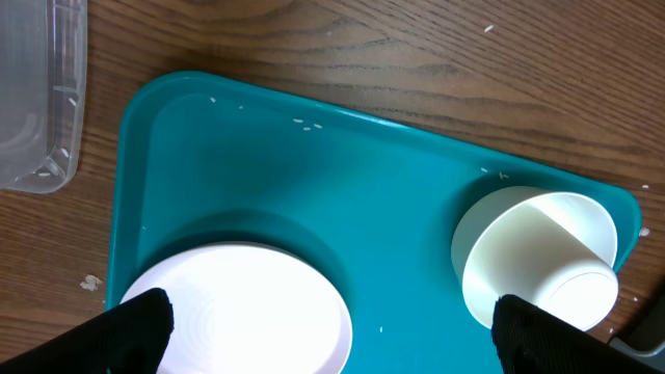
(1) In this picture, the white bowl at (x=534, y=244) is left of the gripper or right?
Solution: Right.
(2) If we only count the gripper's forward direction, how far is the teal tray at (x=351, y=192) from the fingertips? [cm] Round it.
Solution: 16 centimetres.
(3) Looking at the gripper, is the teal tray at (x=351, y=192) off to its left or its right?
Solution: Right.
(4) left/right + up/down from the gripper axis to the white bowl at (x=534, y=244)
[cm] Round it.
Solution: Right 13 centimetres / down 6 centimetres.
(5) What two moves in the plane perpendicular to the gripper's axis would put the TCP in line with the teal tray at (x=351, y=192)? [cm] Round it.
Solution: Right 1 centimetre / down 4 centimetres.
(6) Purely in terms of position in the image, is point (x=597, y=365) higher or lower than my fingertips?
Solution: Point (x=597, y=365) is lower in the image.
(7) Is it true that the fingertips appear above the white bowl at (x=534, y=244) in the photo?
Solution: No.
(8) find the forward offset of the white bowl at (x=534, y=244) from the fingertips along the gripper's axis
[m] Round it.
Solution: 0.11 metres.
